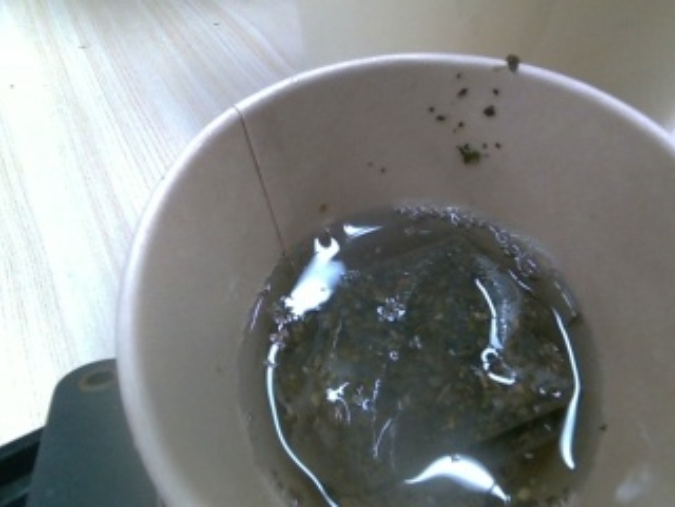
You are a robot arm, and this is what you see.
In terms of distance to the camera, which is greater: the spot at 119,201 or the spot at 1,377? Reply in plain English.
My answer is the spot at 119,201.
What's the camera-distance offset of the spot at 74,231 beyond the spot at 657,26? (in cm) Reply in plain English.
Estimated 6.6 cm.
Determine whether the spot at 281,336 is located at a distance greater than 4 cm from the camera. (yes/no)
Yes
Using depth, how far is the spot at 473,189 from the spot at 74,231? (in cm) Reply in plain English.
Straight line: 14.5 cm.
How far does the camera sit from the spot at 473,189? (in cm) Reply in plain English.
Close to 9.5 cm.
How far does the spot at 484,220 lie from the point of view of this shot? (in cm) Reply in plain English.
The spot at 484,220 sits about 9.6 cm away.
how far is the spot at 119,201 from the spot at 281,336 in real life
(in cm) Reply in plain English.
12.1 cm
